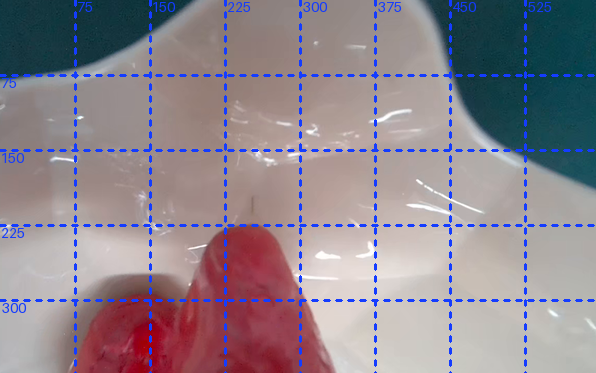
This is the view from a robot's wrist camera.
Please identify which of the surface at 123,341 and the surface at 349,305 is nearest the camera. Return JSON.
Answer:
{"value": "surface at 123,341"}
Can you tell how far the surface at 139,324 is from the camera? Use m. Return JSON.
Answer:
{"value_m": 0.107}
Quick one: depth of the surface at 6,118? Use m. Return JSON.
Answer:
{"value_m": 0.084}
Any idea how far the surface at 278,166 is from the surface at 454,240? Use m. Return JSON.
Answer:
{"value_m": 0.056}
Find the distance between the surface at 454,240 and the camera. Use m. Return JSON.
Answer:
{"value_m": 0.110}
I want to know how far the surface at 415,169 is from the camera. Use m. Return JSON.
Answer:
{"value_m": 0.104}
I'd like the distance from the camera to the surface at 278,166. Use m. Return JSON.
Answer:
{"value_m": 0.101}
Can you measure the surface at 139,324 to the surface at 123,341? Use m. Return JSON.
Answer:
{"value_m": 0.006}
